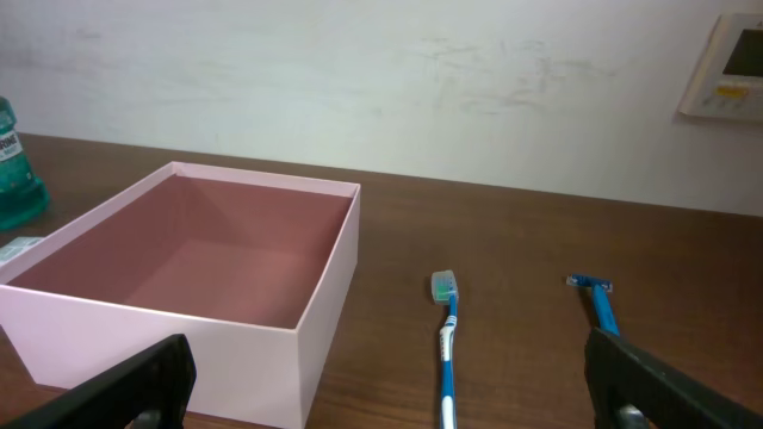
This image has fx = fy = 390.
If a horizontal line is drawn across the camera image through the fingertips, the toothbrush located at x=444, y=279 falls above it.
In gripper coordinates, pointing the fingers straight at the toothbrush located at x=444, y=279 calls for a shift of 62 mm right and 142 mm down.
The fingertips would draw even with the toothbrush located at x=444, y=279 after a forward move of 243 mm.
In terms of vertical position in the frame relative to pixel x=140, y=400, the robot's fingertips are further up.
